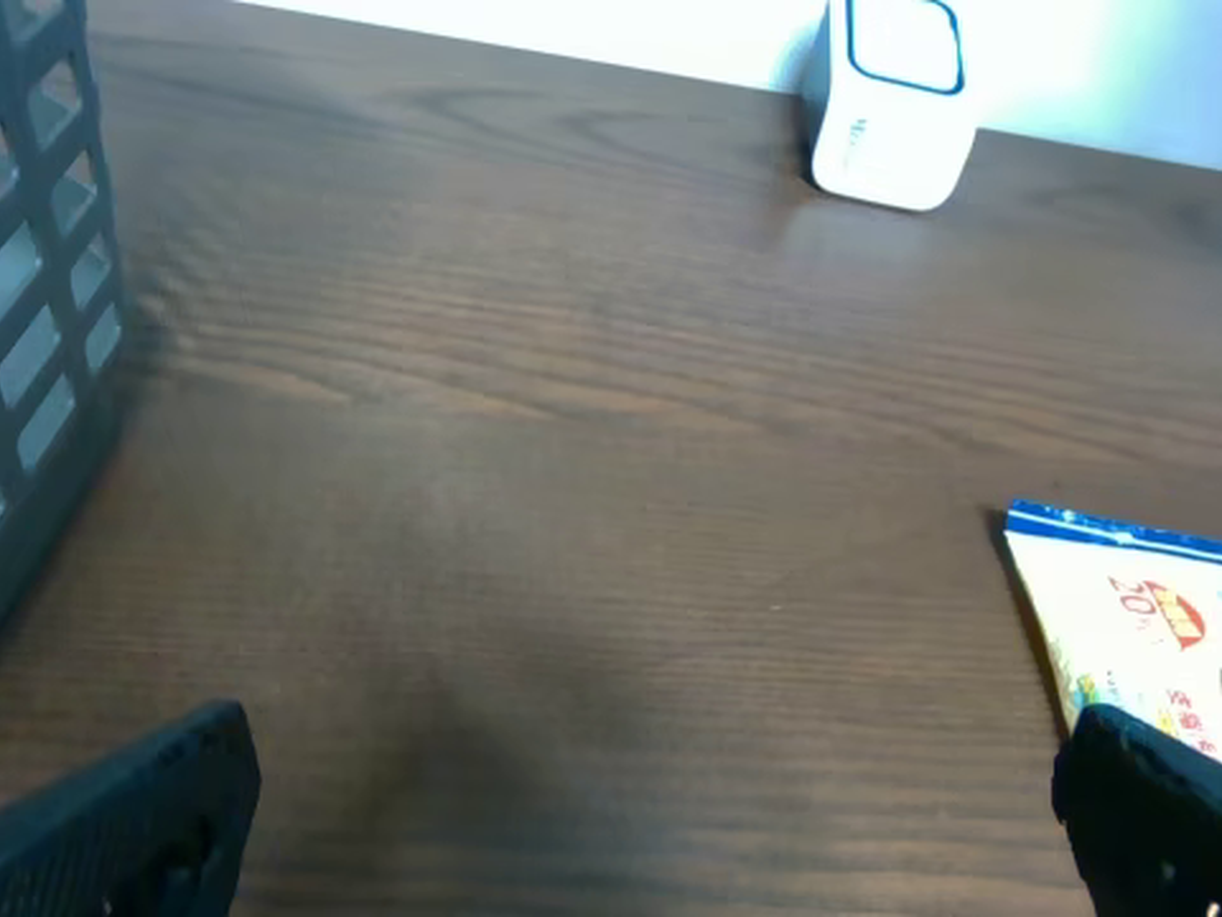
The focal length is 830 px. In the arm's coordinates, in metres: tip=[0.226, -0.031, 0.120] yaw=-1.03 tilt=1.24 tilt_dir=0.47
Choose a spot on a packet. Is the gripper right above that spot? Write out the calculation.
Packet: pixel (1197, 625)
Going straight down, the gripper lands: below the image
Gap right in the image ≈ 0.216 m
Gap up in the image ≈ 0.117 m
Image right, in the arm's axes = (cos(yaw), sin(yaw)) = (cos(-1.03), sin(-1.03)) = (0.515, -0.857)
Image up, in the arm's axes = (-sin(yaw), cos(yaw)) = (0.857, 0.515)
Move = gap right × image right + gap up × image up = 0.216 × (0.515, -0.857) + 0.117 × (0.857, 0.515) = (0.212, -0.125) m
Goal = tip + move = (0.226, -0.031) + (0.212, -0.125) = (0.438, -0.156) m
Length of the move = √(0.212² + (-0.125)²) = 0.246 m
Lined up (within 0.02 m)? 0.246 ≥ 0.02, so no
